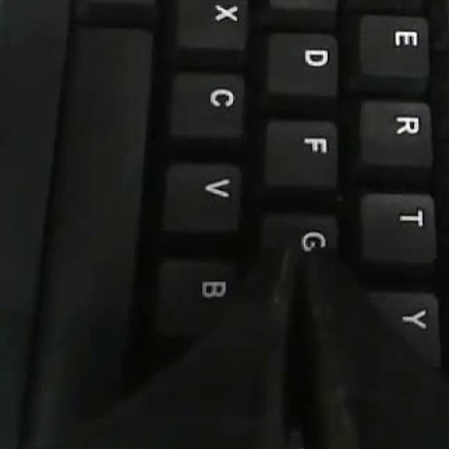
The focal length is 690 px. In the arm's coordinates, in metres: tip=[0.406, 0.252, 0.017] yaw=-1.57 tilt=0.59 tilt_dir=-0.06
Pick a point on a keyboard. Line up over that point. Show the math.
Keyboard: pixel (366, 48)
Going straight down, the gripper lands at: (294, 332)
Gap right in the picture ≈ 0.014 m
Gap up in the picture ≈ 0.057 m
Picture right, in the arm's axes = (cos(yaw), sin(yaw)) = (cos(-1.57), sin(-1.57)) = (0.001, -1.000)
Picture up, in the arm's axes = (-sin(yaw), cos(yaw)) = (1.000, 0.001)
Move = gap right × picture right + gap up × picture up = 0.014 × (0.001, -1.000) + 0.057 × (1.000, 0.001) = (0.057, -0.014) m
New position = tip + move = (0.406, 0.252) + (0.057, -0.014) = (0.463, 0.238) m
Distance to move = √(0.057² + (-0.014)²) = 0.059 m
Lined up already (within 0.02 m)? 0.059 ≥ 0.02, so no
